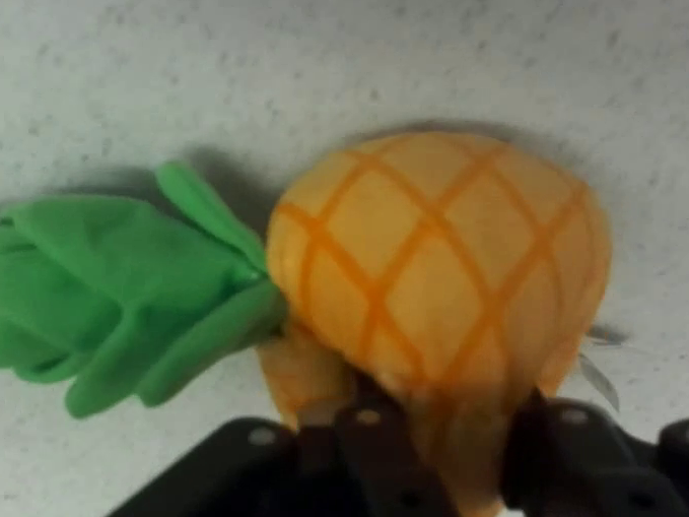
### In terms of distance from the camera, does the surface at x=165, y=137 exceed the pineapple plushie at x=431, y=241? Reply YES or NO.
YES.

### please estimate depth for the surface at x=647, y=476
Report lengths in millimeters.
104 mm.

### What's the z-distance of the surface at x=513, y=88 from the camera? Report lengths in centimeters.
18.3 cm.

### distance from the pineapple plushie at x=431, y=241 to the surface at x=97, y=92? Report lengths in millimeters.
84 mm.

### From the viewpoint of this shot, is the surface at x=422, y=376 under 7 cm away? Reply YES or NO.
NO.

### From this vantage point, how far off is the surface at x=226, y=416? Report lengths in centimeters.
22.8 cm.

